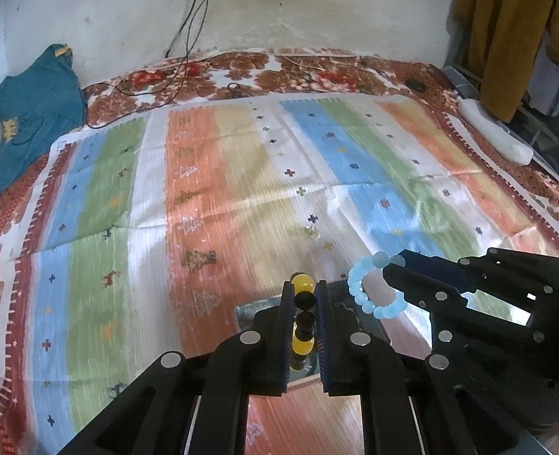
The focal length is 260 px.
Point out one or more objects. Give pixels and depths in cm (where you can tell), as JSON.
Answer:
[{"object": "teal garment", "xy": [30, 115]}, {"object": "striped cloth", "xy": [258, 186], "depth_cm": 43.7}, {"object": "brown coat", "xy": [508, 28]}]

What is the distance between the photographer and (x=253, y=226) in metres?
0.39

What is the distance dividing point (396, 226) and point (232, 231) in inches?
10.66

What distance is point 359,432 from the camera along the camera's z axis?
0.20 metres

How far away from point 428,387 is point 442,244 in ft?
1.35

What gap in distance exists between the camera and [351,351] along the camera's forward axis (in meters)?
0.07

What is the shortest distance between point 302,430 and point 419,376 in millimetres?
221

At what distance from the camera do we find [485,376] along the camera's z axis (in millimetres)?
64

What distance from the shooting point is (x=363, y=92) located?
30.97 inches

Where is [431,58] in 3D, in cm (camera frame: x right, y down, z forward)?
(75.3, -87.9, 92.7)

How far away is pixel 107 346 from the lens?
0.24 meters

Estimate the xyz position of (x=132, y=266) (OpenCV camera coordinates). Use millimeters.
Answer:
(-214, 55, 323)

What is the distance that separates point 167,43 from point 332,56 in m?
0.65

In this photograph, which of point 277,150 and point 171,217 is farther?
point 277,150

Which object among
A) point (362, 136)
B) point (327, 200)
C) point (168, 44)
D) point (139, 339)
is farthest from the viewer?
point (168, 44)

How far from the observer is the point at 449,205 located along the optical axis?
1.469ft

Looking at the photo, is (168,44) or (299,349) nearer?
(299,349)

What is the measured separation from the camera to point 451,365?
0.183ft
